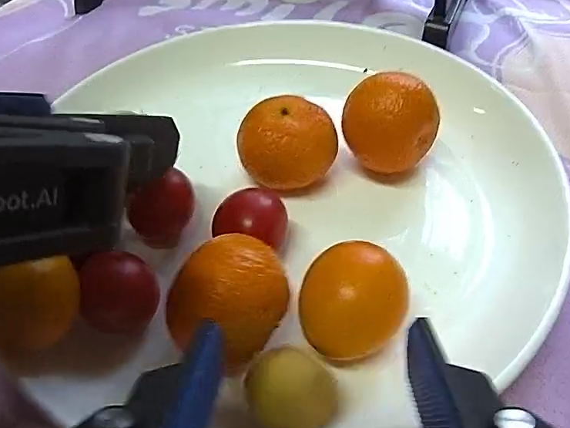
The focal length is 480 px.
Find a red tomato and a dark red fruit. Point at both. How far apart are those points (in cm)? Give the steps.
Red tomato: pixel (256, 211), depth ≈ 17.4 cm
Dark red fruit: pixel (161, 208), depth ≈ 18.1 cm
Offset in the image plane ≈ 3.9 cm
Depth offset = 18.1 - 17.4 = 0.7 cm
Total distance = sqrt(offset in the image plane^2 + depth offset^2) = sqrt(3.9^2 + 0.7^2) = 4.0 cm
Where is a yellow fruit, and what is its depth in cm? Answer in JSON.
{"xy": [290, 385], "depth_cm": 12.6}
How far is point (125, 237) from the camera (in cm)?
19.5
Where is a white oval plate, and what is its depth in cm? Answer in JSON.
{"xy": [477, 229], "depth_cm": 19.4}
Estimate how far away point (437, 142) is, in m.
0.233
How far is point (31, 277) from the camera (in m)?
0.123
